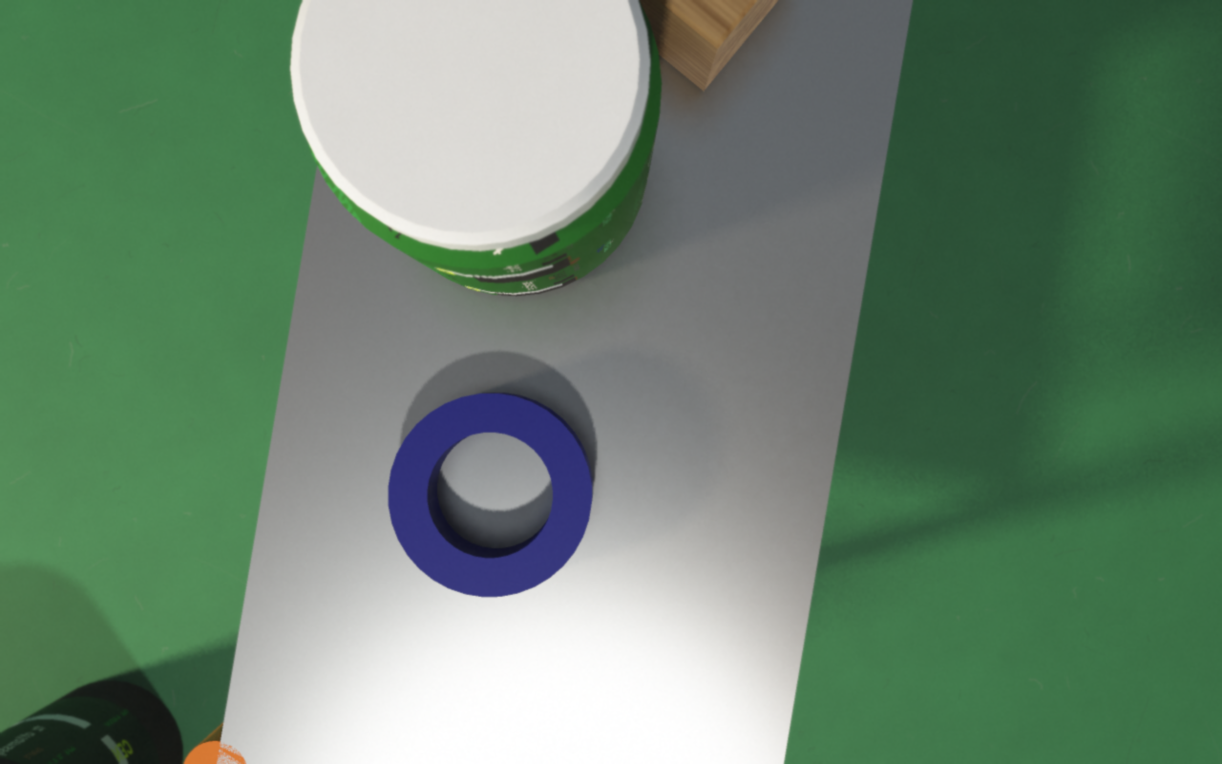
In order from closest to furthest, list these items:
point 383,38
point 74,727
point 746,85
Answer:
point 383,38
point 746,85
point 74,727

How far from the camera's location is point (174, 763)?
75.6 centimetres

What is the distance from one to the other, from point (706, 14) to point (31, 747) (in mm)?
532

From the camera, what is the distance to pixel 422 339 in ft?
1.134

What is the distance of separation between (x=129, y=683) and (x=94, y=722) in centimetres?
7.5

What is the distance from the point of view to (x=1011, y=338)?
2.529 feet

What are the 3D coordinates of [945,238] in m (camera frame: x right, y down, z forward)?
(0.201, -0.086, 0.771)

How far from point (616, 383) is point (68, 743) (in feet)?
1.507

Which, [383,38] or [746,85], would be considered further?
[746,85]

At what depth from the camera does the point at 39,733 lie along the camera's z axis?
0.658 m

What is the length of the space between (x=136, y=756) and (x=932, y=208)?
55.3cm

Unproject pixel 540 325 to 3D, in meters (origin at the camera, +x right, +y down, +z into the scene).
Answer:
(-0.019, -0.015, 0.345)

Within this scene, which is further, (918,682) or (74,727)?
(918,682)

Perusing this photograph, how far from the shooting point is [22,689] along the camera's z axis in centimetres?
77.2

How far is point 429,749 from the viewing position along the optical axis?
0.346 m

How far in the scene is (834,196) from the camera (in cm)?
34.5

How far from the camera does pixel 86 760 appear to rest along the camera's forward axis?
0.657 metres
